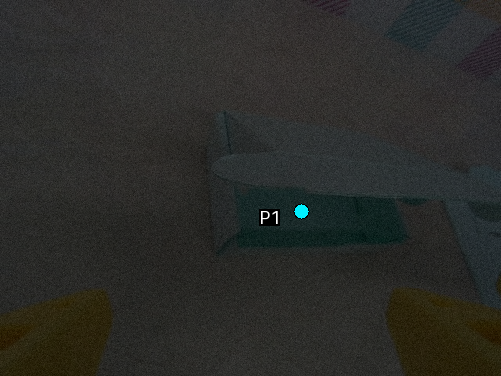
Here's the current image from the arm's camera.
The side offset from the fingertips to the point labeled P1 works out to 4.8 centimeters to the right.
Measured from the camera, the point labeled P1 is 26.8 centimeters away.
